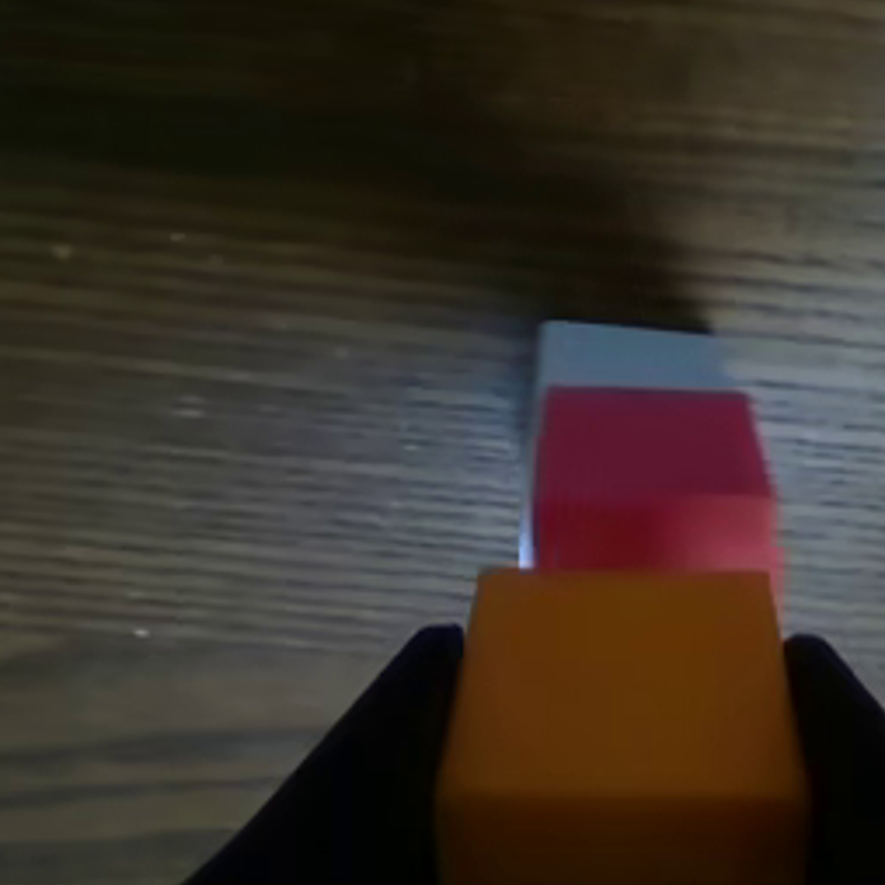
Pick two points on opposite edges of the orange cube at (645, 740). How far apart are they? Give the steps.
Real size ≈ 2.5 cm
Endpoints: (447, 740), (796, 740)
Size in the image = 796 − 447 = 349 px
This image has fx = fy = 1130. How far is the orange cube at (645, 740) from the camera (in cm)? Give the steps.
Distance = focal length × real size / size in the image = 1130 × 2.5 / 349 = 8.1 cm
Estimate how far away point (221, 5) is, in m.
0.150
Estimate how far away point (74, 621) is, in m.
0.181
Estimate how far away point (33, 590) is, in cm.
17.9
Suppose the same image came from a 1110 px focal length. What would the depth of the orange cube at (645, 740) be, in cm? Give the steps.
Distance = focal length × real size / size in the image = 1110 × 2.5 / 349 = 8.0 cm
